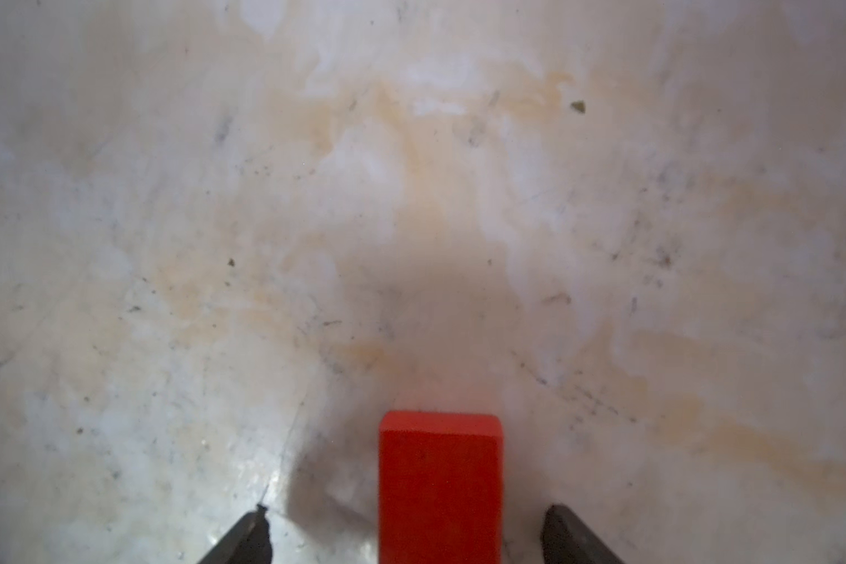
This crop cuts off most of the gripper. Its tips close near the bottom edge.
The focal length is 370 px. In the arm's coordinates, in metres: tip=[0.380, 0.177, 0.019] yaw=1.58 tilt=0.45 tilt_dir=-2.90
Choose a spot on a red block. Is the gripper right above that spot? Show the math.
Red block: pixel (438, 520)
Going straight down, the gripper lands at: (401, 542)
Offset right in the image ≈ 0.009 m
Offset up in the image ≈ 0.009 m
Image right, in the arm's axes = (cos(yaw), sin(yaw)) = (cos(1.58), sin(1.58)) = (-0.009, 1.000)
Image up, in the arm's axes = (-sin(yaw), cos(yaw)) = (-1.000, -0.009)
Move = offset right × image right + offset up × image up = 0.009 × (-0.009, 1.000) + 0.009 × (-1.000, -0.009) = (-0.009, 0.009) m
Goal = tip + move = (0.380, 0.177) + (-0.009, 0.009) = (0.371, 0.186) m
Length of the move = √((-0.009)² + 0.009²) = 0.013 m
Lined up (within 0.02 m)? 0.013 < 0.02, so yes
